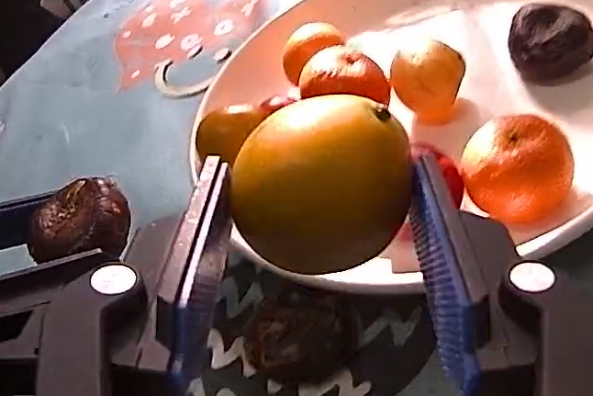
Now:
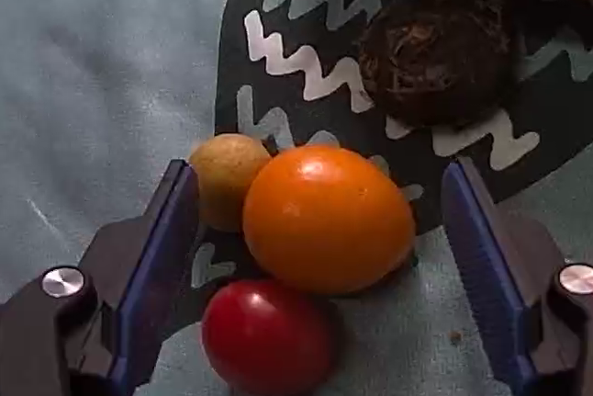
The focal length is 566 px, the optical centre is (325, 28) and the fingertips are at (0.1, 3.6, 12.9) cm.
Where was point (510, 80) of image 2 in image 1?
[350, 347]
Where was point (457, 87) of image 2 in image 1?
[306, 359]
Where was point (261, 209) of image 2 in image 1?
out of view
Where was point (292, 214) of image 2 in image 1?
out of view
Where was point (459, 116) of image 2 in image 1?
[312, 375]
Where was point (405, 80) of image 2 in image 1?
[269, 356]
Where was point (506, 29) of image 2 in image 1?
[339, 317]
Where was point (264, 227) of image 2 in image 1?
out of view
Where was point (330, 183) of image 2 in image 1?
out of view
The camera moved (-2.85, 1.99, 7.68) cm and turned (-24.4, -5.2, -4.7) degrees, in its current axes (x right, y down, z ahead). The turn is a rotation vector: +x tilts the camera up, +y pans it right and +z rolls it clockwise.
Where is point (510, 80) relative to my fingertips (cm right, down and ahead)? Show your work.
In image 1: (350, 347)
Lens distortion: noticeable, but triangulation still works here
Without the rotation = (350, 347) rotated by (24.4, 5.2, 4.7) degrees = (382, 81)
Parallax in x = 382 − 510 = -128 px
Pixels from centre = 382 − 325 = 57 px
Depth = (focal length × move right − pixels from centre × move ahead) / parallax = (566 × (-2.85) − 57 × 7.68) / (-128) = (-1613.1 − 437.76) / (-128) = -2050.86 / (-128) = 16.0 cm
Right of the camera ≈ 5.4 cm
Down from the camera ≈ 1.5 cm
Offset = (right, down, depth) − fingertips = (5.4, 1.5, 16.0) − (0.1, 3.6, 12.9) = (5.3, -2.1, 3.1) cm
Would closing now pinch that exact spot? no
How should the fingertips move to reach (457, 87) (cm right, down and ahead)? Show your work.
In image 1: (306, 359)
Lens distortion: too large to triangulate
Depth ≈ 13.7 cm
Right of the camera = (x − centre x) × depth / focal length = (457 − 325) × 13.7 / 566 = 3.2 cm
Down from the camera = (y − centre y) × depth / focal length = (87 − 28) × 13.7 / 566 = 1.4 cm
Offset = (right, down, depth) − fingertips = (3.2, 1.4, 13.7) − (0.1, 3.6, 12.9) = (3.1, -2.2, 0.8) cm
Would closing now pinch that exact spot? no
